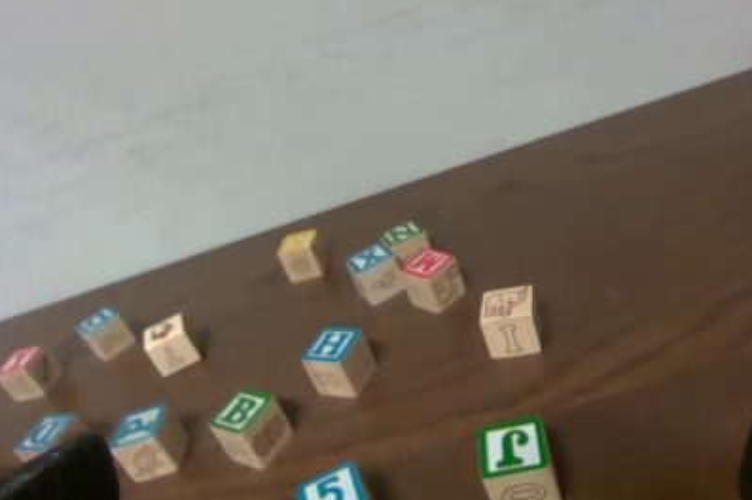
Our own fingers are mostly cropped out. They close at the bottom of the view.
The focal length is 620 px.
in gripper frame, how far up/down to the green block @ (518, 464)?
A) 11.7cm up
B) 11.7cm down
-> B)
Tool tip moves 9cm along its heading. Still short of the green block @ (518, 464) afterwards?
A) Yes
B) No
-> A)
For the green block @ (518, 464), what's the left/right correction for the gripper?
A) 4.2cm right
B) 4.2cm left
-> A)
